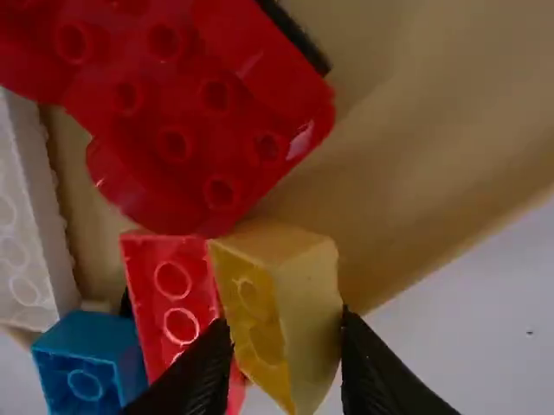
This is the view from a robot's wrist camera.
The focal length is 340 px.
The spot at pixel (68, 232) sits 0.125m from the camera.
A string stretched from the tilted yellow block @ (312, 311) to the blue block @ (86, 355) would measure 0.074m.
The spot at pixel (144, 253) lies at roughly 0.099m from the camera.
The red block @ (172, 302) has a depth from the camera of 0.100m.
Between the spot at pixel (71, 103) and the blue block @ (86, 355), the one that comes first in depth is the spot at pixel (71, 103).
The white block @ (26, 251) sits 0.114m from the camera.
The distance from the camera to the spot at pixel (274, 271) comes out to 0.075m.
